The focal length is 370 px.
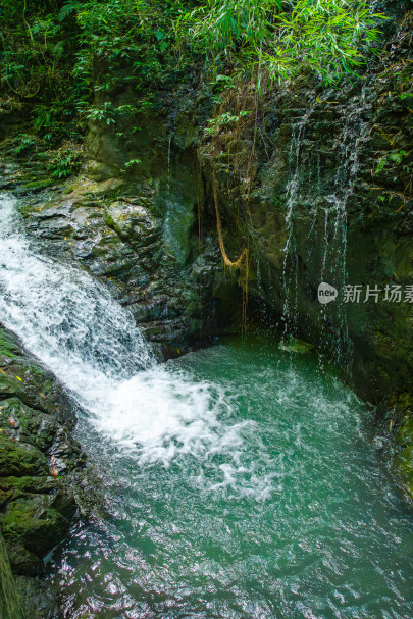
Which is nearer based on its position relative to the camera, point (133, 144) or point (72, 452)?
point (72, 452)

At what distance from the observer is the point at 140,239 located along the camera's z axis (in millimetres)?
6592

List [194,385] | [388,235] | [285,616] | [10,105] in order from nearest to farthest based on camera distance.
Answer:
[285,616] → [388,235] → [194,385] → [10,105]

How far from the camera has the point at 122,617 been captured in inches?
110

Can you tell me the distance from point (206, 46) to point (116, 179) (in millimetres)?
2771

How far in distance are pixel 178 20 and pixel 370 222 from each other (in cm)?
464

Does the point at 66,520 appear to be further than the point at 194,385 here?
No

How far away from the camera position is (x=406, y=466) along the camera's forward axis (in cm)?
394

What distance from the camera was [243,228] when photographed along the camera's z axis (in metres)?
5.83

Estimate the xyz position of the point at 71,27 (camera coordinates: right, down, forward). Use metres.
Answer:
(-3.14, -6.60, 8.36)

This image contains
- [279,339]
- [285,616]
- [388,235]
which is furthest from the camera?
[279,339]

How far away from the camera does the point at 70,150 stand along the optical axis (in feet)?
25.1

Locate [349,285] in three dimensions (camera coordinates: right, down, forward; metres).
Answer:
(1.79, -0.31, 4.64)

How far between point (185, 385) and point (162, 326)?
1.24 meters

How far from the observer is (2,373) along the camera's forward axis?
397cm

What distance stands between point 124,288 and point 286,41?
4.28 m

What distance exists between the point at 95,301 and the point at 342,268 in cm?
371

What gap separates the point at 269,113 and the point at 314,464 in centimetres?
452

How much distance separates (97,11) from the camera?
672 centimetres

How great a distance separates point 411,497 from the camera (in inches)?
146

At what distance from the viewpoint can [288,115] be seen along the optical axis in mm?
4752

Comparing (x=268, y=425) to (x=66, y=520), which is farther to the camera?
(x=268, y=425)

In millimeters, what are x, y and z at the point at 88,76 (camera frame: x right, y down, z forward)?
(-2558, -5036, 7787)
